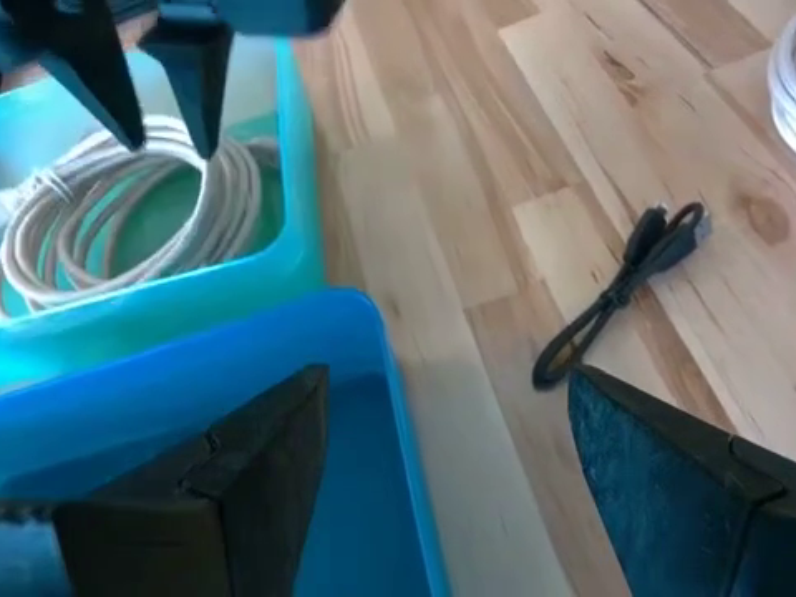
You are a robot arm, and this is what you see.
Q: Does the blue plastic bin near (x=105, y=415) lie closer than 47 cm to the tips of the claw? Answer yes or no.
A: yes
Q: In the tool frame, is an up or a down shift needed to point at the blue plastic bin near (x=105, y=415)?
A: down
